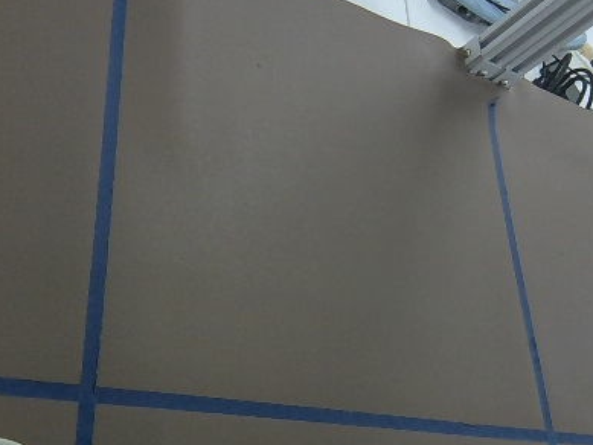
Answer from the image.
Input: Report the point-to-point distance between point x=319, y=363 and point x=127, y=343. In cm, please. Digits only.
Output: 14.2
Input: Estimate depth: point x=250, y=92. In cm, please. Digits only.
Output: 57.1
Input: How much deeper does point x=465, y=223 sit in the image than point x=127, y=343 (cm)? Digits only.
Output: 22.5
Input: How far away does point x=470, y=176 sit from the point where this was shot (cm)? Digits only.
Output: 68.6
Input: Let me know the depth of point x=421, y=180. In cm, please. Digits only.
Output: 64.3
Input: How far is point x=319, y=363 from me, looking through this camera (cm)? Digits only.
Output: 50.1
